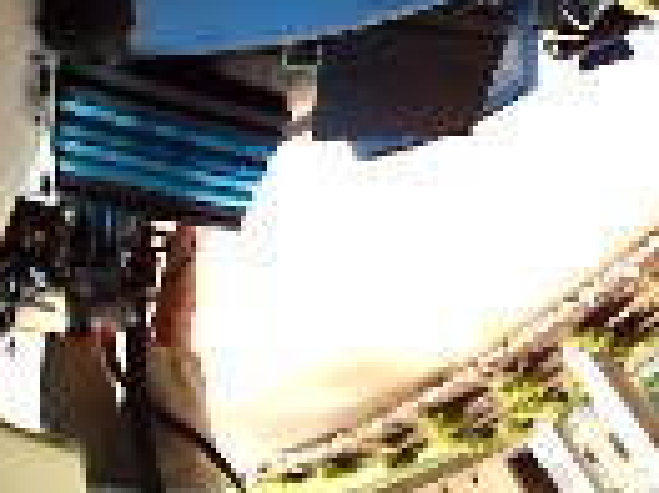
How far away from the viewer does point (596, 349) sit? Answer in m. 4.17m
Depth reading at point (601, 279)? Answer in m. 3.47m
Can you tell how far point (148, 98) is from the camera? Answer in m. 0.35m
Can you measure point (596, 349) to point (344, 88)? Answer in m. 5.07m
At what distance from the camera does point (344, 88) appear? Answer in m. 0.62m
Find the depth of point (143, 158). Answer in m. 0.40m
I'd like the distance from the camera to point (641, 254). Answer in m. 3.35m
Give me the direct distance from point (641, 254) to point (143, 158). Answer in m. 4.60m
